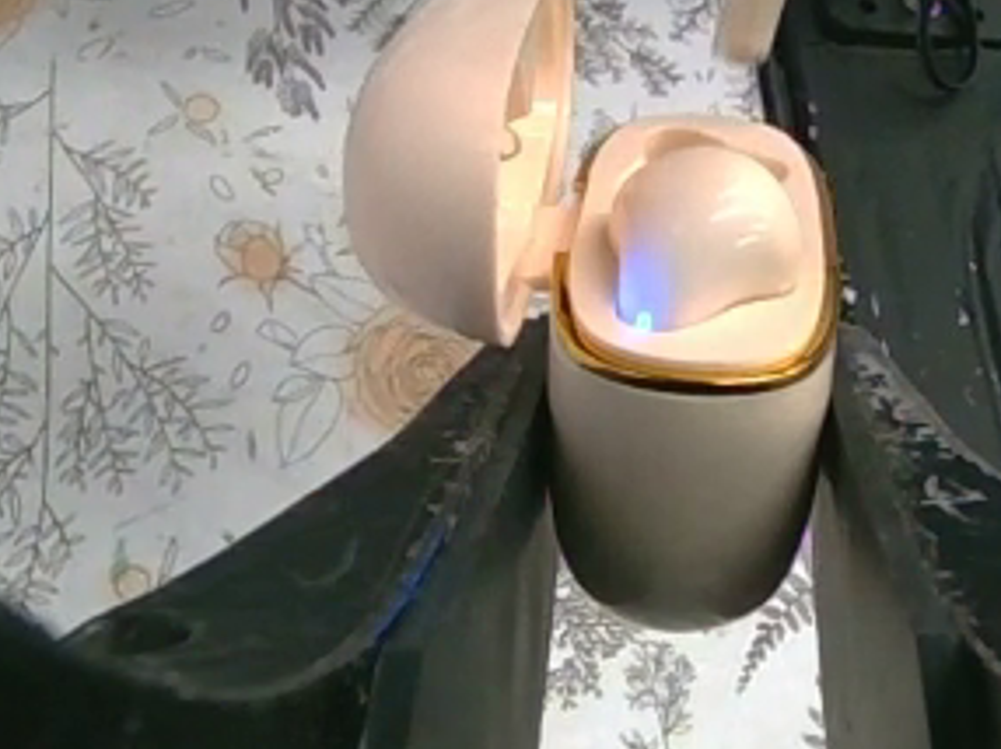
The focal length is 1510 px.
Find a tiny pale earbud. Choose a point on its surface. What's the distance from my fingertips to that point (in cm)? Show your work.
Where the fingertips would meet: pixel (681, 360), depth ≈ 14.9 cm
Tiny pale earbud: pixel (701, 222), depth ≈ 11.4 cm
Forward = object depth - fingertip depth = 11.4 - 14.9 = -3.5 cm
Right of the fingertips ≈ 0.2 cm
Down from the fingertips ≈ -1.5 cm
Straight-line distance = sqrt(forward^2 + right^2 + down^2) = sqrt((-3.5)^2 + 0.2^2 + (-1.5)^2) = 3.8 cm
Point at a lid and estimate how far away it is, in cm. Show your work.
Pixel: (463, 103)
Edges: (344, 143), (565, 154)
Span in pixels = sqrt((565 - 344)^2 + (154 - 143)^2) = 221 px
True span ≈ 1.7 cm
Depth = focal length * true span / span in pixels = 1510 * 1.7 / 221 = 11.6 cm
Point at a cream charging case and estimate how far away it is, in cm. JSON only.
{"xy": [691, 407], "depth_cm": 10.9}
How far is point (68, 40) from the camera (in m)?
0.414
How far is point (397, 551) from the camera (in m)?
0.088
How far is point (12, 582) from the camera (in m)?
0.337
